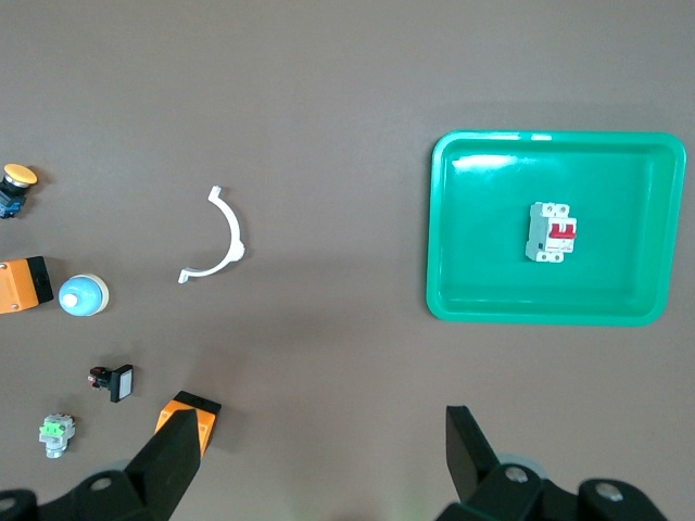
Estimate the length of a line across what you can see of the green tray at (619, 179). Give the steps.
Actual size ≈ 26.4 cm
Edges: (553, 324), (557, 132)
Size in pixels = √((557 - 553)² + (324 - 132)²) = 192 px
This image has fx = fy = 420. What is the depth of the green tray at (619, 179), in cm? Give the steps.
Depth = focal length × actual size / size in pixels = 420 × 26.4 / 192 = 57.8 cm
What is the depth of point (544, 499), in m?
0.098
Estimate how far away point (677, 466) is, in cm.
64.1
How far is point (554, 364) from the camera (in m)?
0.626
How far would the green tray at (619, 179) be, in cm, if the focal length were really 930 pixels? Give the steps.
Depth = focal length × actual size / size in pixels = 930 × 26.4 / 192 = 127.9 cm
